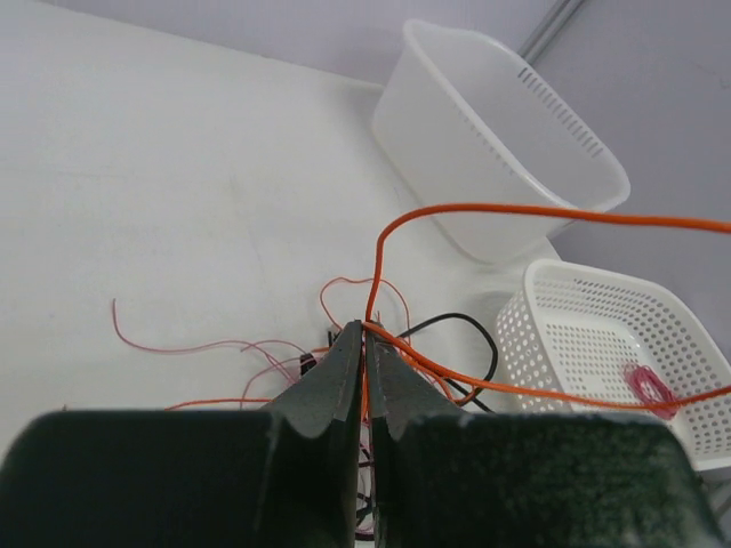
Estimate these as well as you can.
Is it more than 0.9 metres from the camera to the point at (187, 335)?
nope
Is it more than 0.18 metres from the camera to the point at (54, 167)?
yep
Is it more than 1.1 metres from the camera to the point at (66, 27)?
nope
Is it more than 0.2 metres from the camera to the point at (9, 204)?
yep
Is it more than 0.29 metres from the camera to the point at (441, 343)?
yep
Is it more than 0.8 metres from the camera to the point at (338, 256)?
nope
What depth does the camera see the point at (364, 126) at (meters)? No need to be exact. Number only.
0.66
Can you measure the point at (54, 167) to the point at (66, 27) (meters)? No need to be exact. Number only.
0.21
